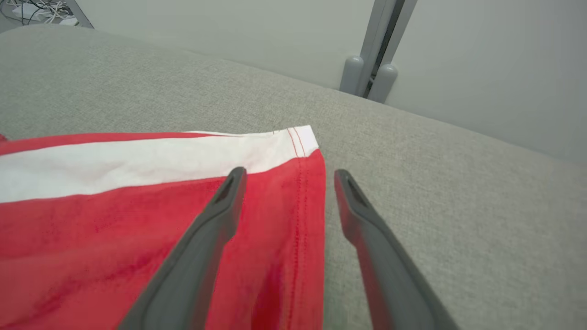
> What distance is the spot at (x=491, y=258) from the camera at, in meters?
Looks like 0.142 meters.
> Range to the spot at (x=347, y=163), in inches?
I'd estimate 7.1 inches.
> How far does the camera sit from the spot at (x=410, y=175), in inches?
The depth is 7.0 inches.
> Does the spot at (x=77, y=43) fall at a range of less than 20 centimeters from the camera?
No.
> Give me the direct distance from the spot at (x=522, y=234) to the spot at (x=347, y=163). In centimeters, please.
~13.3 centimeters
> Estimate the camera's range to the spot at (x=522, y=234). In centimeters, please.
About 15.2 centimeters from the camera.
